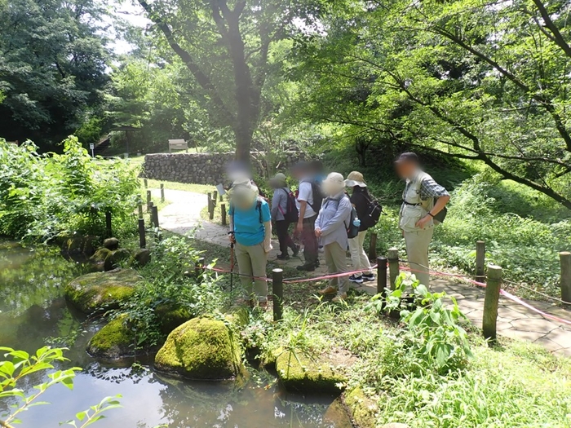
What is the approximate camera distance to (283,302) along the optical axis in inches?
197

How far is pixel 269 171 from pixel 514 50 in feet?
37.6

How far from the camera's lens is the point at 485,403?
2.67 m

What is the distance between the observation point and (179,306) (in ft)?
16.3

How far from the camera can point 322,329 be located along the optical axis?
4.37 metres

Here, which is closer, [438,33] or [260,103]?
[438,33]

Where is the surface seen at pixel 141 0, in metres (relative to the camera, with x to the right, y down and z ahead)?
(-3.46, -5.14, 9.45)

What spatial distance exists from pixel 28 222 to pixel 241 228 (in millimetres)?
8623

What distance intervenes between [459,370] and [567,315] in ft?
8.71

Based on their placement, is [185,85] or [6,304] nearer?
[6,304]

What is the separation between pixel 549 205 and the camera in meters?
11.0

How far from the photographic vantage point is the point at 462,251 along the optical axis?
6.89m

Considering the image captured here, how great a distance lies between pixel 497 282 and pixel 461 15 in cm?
466

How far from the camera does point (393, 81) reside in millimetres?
7766

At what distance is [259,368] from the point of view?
14.1 feet

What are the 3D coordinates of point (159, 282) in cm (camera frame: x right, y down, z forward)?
(-167, 91, 519)

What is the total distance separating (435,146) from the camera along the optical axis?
921 cm

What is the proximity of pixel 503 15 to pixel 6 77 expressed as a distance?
30.5m

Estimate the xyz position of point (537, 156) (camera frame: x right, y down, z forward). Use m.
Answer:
(4.79, -1.08, 7.45)

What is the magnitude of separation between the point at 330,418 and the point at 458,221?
7.25m

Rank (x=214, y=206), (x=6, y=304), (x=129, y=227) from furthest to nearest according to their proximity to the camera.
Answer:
(x=214, y=206) → (x=129, y=227) → (x=6, y=304)

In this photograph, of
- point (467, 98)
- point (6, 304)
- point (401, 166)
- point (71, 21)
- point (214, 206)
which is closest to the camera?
point (401, 166)

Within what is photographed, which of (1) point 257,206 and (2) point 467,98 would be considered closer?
(1) point 257,206
